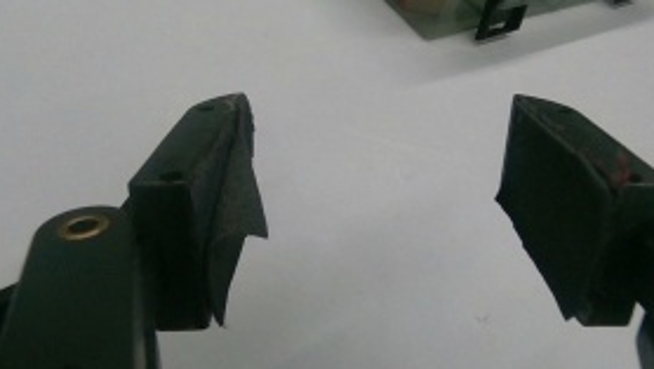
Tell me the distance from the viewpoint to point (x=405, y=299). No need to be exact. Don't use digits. Fifteen centimetres
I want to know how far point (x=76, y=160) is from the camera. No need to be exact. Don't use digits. Sixteen centimetres
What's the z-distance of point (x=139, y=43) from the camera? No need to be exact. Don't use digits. Twenty centimetres
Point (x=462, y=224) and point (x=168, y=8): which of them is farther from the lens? Point (x=168, y=8)
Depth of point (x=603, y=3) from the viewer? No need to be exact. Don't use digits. Twenty-nine centimetres
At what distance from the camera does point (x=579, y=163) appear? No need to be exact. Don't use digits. Eight centimetres
